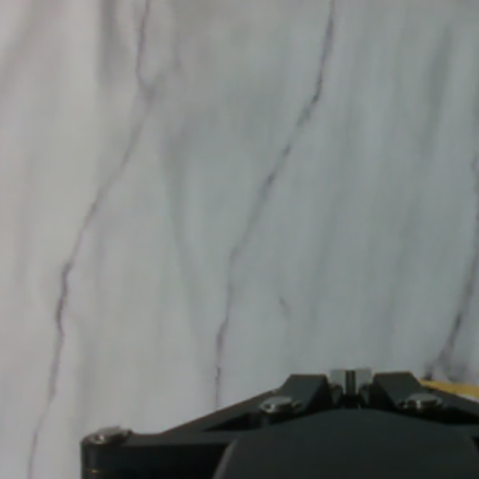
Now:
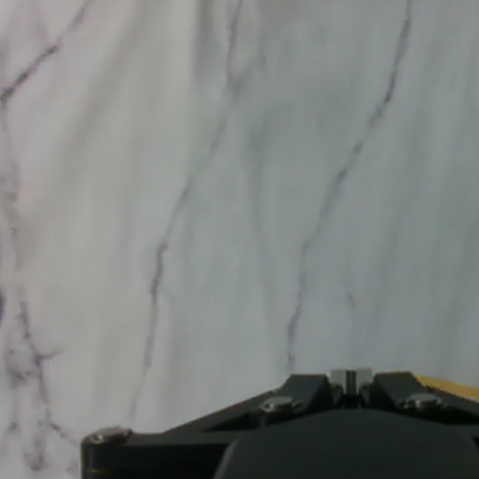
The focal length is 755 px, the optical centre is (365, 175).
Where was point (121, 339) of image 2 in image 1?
[23, 372]
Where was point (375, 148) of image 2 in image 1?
[303, 149]
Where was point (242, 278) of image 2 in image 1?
[163, 294]
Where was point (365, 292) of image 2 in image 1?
[299, 295]
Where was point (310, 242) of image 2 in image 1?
[237, 249]
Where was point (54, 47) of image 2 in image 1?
out of view
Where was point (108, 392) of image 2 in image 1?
[10, 432]
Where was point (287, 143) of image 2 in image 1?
[207, 148]
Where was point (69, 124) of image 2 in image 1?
out of view
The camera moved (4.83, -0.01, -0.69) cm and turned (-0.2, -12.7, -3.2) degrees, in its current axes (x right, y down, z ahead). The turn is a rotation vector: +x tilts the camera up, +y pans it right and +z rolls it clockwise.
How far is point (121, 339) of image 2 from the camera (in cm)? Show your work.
Same point in image 1: (23, 372)
Lens distortion: small
Without the rotation = (23, 372) rotated by (0.2, 12.7, 3.2) degrees = (200, 342)
Shift in x = 200 − 121 = 79 px
Pixels from centre = 200 − 365 = -165 px
Depth = (focal length × move right − pixels from centre × move ahead) / shift = (755 × 4.83 − (-165) × (-0.69)) / 79 = (3646.65 − 113.85) / 79 = 3532.8 / 79 = 44.7 cm
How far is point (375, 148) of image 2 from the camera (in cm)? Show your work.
Same point in image 1: (303, 149)
Lens distortion: small
Without the rotation = (303, 149) rotated by (0.2, 12.7, 3.2) degrees = (473, 147)
Shift in x = 473 − 375 = 98 px
Pixels from centre = 473 − 365 = 108 px
Depth = (focal length × move right − pixels from centre × move ahead) / shift = (755 × 4.83 − 108 × (-0.69)) / 98 = (3646.65 − (-74.52)) / 98 = 3721.17 / 98 = 38.0 cm
